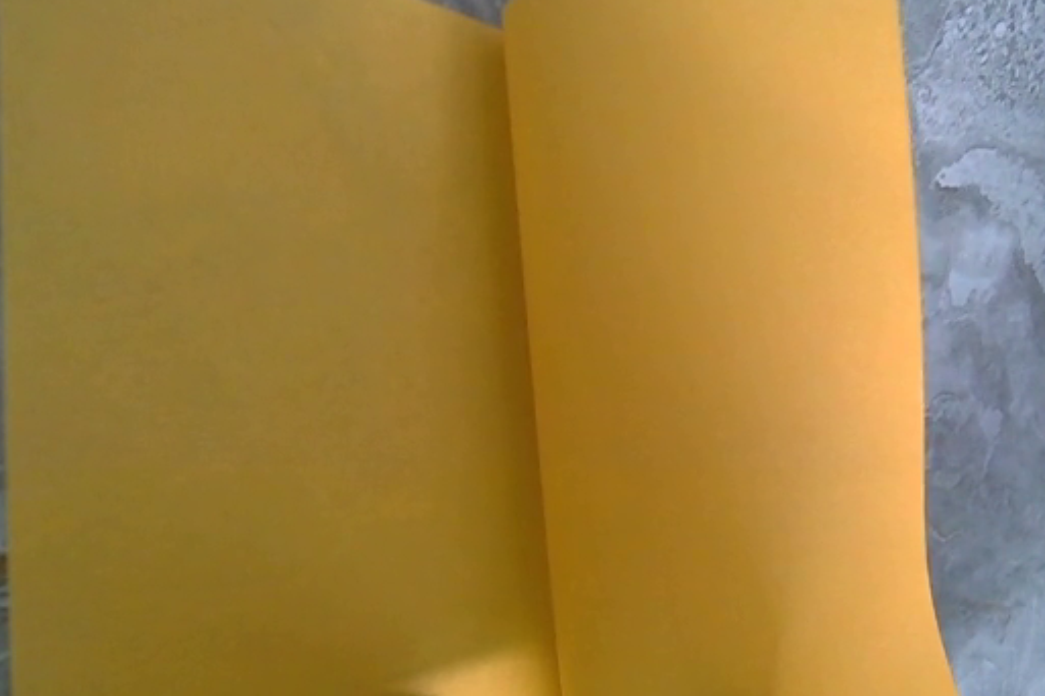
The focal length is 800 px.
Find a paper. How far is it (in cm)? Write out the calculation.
Pixel: (282, 560)
Edge pixels: (12, 476), (535, 461)
Size in the image = sqrt((535 - 12)^2 + (476 - 461)^2) = 523 px
Real size: about 4.5 cm
Distance = focal length * real size / size in the image = 800 * 4.5 / 523 = 6.9 cm
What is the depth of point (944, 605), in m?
0.192
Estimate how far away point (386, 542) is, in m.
0.077
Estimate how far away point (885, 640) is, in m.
0.106
